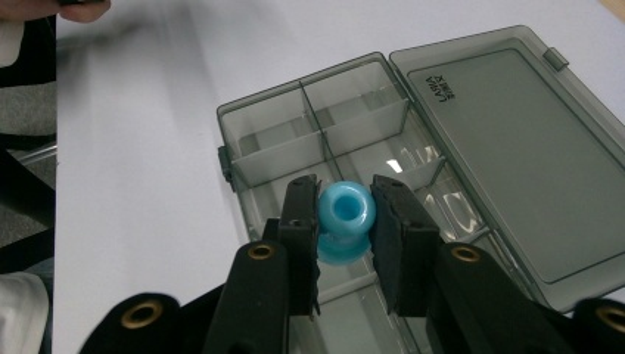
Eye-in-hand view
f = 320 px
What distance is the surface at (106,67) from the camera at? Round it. About 32 cm
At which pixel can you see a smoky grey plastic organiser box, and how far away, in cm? (354,126), 22 cm
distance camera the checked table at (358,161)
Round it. I can't tell, because I don't see any checked table.
